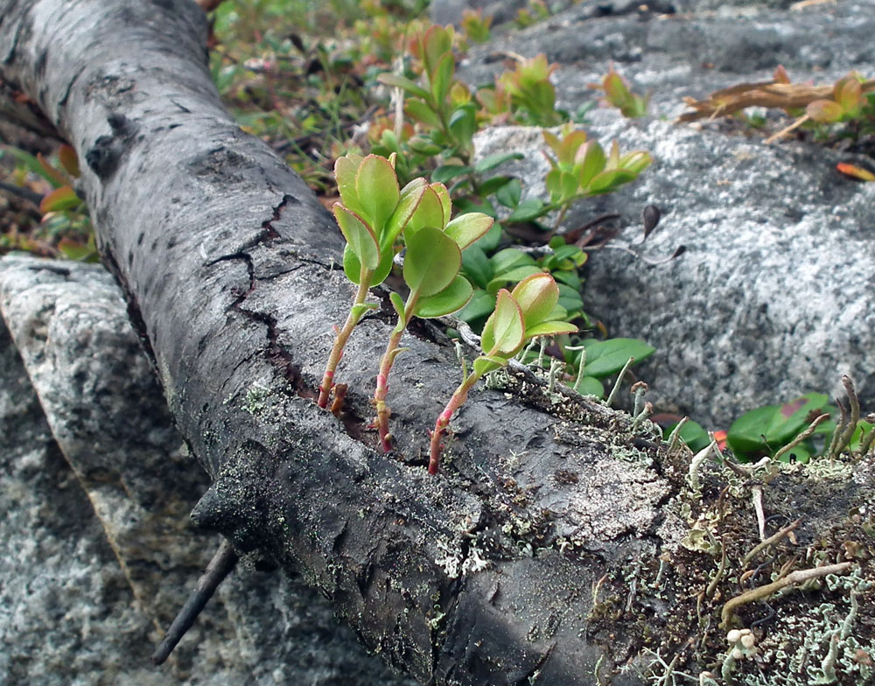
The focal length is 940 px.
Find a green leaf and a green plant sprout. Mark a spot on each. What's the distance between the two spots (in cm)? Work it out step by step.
Green leaf: pixel (377, 190), depth: about 17.3 cm
Green plant sprout: pixel (429, 279), depth: about 17.6 cm
Offset in the image plane: about 1.9 cm
Depth offset = 17.6 - 17.3 = 0.3 cm
Distance = sqrt(offset in the image plane^2 + depth offset^2) = sqrt(1.9^2 + 0.3^2) = 1.9 cm
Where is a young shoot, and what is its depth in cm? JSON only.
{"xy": [367, 235], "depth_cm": 17.3}
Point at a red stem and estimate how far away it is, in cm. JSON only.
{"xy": [342, 340], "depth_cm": 18.0}
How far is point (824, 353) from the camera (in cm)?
25.0
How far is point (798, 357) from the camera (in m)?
0.254
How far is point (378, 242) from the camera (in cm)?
17.6
